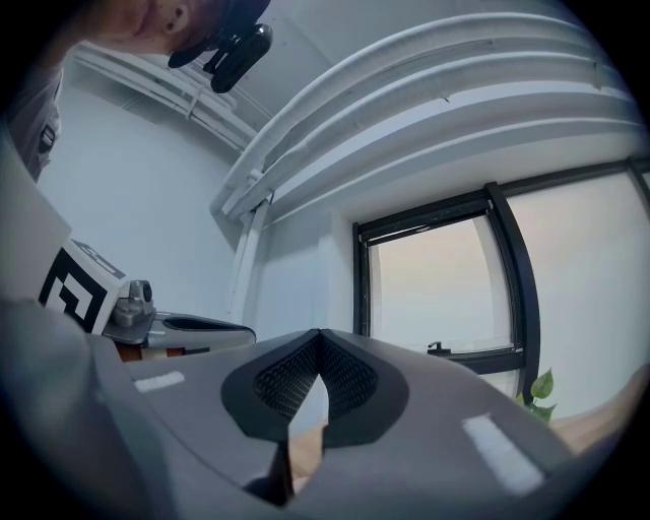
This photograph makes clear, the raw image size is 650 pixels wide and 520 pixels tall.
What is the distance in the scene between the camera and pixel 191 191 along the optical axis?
1.11 m

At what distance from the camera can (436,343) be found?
58.5 centimetres

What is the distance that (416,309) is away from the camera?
0.70m

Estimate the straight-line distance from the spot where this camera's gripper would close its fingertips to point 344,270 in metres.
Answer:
0.76

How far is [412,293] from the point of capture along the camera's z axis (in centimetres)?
73.7

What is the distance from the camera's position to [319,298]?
734 mm

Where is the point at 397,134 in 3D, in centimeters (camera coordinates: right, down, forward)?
(36.9, -62.6, 61.5)

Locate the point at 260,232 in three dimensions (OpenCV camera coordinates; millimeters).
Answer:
(-495, -198, 1124)

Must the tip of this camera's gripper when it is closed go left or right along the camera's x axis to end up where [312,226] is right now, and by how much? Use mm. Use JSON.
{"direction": "left", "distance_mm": 74}

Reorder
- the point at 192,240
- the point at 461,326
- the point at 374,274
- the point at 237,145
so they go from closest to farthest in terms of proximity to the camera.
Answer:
the point at 461,326 < the point at 374,274 < the point at 192,240 < the point at 237,145

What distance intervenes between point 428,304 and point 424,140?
844mm

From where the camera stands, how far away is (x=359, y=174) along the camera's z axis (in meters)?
0.85

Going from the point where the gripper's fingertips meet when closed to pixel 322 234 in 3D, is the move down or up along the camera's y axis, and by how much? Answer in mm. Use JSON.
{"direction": "up", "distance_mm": 187}

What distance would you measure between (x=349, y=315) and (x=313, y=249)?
16.94 inches

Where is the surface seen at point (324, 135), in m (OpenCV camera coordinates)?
(-0.002, -0.600, 0.638)

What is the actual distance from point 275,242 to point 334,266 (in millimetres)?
651

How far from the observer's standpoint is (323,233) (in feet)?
2.84

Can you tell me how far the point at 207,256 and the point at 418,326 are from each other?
1649 millimetres

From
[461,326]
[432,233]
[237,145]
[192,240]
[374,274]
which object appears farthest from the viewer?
[237,145]

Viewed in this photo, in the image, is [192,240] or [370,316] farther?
[192,240]

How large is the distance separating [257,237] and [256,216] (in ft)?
0.57

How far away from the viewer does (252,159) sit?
2.484 feet

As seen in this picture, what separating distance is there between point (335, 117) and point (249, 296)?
139.7 centimetres

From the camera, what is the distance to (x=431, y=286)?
68.5 centimetres

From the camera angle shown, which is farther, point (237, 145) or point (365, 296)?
point (237, 145)

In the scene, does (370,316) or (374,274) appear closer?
(370,316)

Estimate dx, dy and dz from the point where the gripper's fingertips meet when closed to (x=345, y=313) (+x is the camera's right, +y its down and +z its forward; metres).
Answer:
(0.119, 0.244, 0.683)
